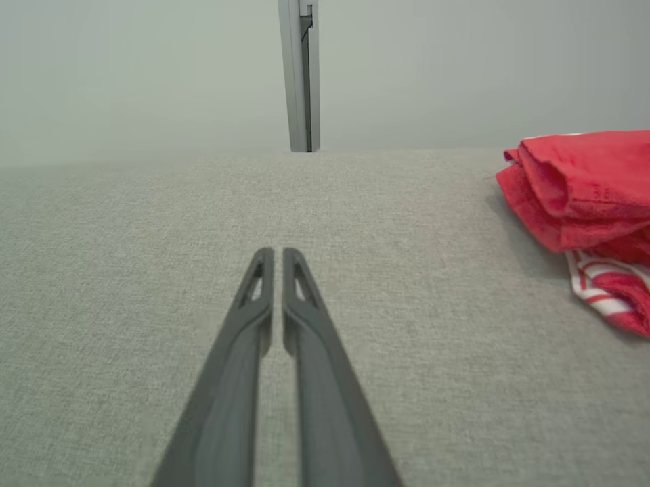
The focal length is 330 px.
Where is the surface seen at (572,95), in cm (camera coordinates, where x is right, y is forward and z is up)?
(42.7, 61.0, 25.8)

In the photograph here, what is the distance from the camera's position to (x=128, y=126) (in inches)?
26.75

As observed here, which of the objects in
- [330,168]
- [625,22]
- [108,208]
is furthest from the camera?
[625,22]

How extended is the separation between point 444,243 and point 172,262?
0.636 ft

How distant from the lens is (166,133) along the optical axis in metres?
0.689

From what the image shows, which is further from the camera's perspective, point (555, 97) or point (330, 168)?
point (555, 97)

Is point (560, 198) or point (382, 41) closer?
point (560, 198)

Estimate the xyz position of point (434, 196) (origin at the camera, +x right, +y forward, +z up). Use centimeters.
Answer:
(9.3, 29.8, 4.1)

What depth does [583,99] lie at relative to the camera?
613 mm

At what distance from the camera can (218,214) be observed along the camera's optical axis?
10.96 inches

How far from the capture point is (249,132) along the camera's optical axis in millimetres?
683

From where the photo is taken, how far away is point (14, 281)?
0.212 meters

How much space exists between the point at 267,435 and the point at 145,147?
751mm

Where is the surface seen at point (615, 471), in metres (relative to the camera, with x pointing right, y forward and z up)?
(0.114, 0.138, -0.090)

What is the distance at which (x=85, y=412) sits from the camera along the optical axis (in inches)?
5.75

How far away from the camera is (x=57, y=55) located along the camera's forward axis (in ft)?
1.941

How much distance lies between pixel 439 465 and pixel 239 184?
0.274 meters

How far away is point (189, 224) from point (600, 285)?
0.276 meters

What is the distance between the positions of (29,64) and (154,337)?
31.51 inches

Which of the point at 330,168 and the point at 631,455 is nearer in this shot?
the point at 631,455

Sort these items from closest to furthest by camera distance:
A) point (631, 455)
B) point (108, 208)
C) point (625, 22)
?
point (631, 455), point (108, 208), point (625, 22)

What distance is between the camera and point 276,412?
0.150 metres

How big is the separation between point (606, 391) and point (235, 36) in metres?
0.676
